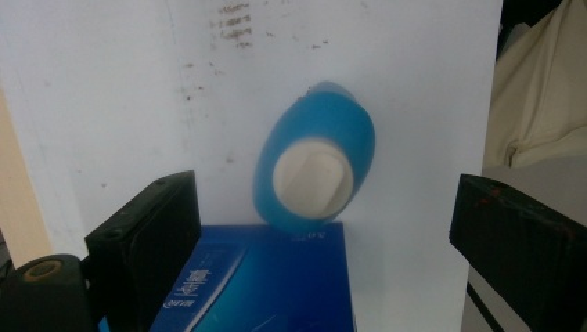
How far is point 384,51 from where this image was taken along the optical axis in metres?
0.27

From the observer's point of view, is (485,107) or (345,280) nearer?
(345,280)

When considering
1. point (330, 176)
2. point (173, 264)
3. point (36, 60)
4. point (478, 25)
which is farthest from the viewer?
point (36, 60)

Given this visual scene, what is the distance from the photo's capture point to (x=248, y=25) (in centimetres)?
27.2

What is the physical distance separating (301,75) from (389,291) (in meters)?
0.25

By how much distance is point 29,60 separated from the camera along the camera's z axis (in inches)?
11.75

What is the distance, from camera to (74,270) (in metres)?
0.06

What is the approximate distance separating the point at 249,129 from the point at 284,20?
105 mm

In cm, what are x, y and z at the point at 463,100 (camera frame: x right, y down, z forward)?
(15.6, -6.1, 27.6)

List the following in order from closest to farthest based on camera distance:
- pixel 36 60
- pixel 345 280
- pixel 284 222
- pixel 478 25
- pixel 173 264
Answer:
1. pixel 173 264
2. pixel 284 222
3. pixel 345 280
4. pixel 478 25
5. pixel 36 60

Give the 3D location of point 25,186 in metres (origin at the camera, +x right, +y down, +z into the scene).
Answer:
(-0.307, 0.022, 0.341)

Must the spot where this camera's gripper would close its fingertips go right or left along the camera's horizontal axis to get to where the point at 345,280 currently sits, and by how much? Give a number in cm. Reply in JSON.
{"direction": "right", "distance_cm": 2.9}

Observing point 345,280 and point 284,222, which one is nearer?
point 284,222

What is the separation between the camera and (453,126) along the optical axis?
0.28 m

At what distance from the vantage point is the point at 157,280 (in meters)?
0.07

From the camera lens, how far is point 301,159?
0.11 metres

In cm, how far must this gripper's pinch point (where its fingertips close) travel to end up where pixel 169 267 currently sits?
5.8

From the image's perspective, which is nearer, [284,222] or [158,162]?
[284,222]

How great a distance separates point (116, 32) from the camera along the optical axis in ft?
0.94

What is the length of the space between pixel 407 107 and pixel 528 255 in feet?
0.76

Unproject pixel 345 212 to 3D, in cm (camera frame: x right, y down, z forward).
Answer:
(5.4, 4.7, 31.2)

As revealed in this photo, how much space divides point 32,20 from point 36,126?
0.346ft

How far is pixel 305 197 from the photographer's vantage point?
11.4cm

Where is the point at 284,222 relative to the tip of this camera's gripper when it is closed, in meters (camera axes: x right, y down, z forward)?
(-0.014, 0.016, 0.016)

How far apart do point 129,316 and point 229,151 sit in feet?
0.82

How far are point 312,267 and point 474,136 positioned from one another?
196 mm

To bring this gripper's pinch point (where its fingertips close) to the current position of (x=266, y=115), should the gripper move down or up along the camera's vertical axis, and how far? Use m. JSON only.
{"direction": "up", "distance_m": 0.058}
